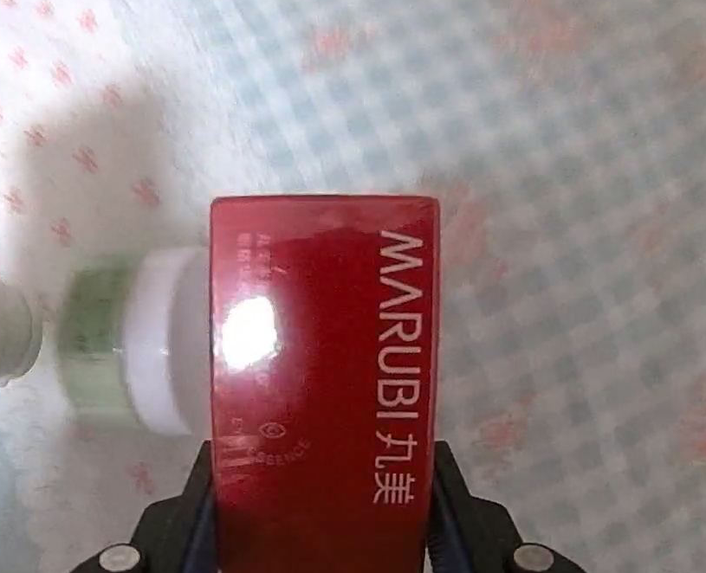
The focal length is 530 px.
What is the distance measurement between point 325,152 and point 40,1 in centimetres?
22.4

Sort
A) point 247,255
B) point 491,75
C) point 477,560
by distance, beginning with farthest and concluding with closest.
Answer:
point 491,75 → point 247,255 → point 477,560

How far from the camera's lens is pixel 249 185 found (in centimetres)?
22.4

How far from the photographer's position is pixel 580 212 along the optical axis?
20.5 centimetres

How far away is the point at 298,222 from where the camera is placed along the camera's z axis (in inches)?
3.73

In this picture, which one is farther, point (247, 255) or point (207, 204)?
point (207, 204)

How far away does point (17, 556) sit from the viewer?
0.21 m

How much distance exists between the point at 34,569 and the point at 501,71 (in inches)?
13.22

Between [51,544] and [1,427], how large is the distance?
0.217ft

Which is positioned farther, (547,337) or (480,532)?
(547,337)

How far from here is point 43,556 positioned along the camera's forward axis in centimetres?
21.0

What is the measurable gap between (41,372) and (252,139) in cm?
15.2

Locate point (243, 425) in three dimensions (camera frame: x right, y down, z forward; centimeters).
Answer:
(-2.0, 2.6, 9.5)

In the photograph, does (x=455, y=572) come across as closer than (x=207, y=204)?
Yes

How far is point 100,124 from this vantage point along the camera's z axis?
237 mm

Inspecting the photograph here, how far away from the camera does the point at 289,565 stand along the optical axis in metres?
0.09

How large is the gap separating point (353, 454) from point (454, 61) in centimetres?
19.0

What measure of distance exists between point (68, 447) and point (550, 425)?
0.710 feet

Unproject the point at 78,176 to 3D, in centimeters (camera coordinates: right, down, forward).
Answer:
(-13.5, -5.7, 23.4)

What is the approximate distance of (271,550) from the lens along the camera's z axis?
0.309 ft

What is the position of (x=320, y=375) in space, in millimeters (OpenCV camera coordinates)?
(-6, 16, 95)

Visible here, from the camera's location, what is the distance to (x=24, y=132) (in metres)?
0.24

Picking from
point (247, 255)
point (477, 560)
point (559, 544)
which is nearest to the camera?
point (477, 560)
